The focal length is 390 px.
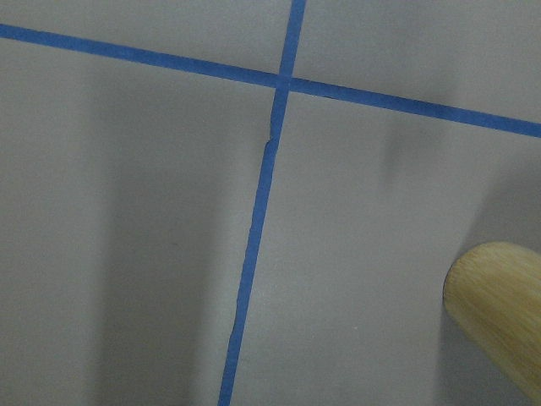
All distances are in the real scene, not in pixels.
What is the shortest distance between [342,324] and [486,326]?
107mm

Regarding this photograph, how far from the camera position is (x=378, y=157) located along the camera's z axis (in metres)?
0.300

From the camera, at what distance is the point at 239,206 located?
0.310m

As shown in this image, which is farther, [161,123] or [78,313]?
[78,313]

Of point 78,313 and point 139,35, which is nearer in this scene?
point 139,35

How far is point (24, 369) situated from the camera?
0.336 m

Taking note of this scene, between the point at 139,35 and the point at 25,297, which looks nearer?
the point at 139,35

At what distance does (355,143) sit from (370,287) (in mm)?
116

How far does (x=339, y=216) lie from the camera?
308mm

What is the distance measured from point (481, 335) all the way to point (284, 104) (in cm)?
21.1

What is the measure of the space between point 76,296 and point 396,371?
0.273 metres

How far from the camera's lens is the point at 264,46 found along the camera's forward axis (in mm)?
291

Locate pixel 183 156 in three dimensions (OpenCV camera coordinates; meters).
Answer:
(-0.069, -0.035, 0.305)

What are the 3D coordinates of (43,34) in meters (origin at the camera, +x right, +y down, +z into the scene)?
(-0.173, -0.127, 0.295)

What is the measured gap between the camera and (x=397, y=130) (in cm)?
29.6

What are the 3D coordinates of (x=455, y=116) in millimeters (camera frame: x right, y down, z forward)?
(138, -64, 293)

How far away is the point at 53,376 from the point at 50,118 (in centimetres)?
21.9

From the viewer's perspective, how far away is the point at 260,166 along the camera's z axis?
0.304 metres

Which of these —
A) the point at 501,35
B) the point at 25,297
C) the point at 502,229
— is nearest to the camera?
the point at 501,35

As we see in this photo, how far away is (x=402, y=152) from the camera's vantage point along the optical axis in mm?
299

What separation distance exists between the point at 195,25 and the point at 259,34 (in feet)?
0.158

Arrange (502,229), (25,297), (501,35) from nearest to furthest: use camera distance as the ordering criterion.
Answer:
(501,35) < (502,229) < (25,297)

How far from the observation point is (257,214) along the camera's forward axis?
1.017 ft
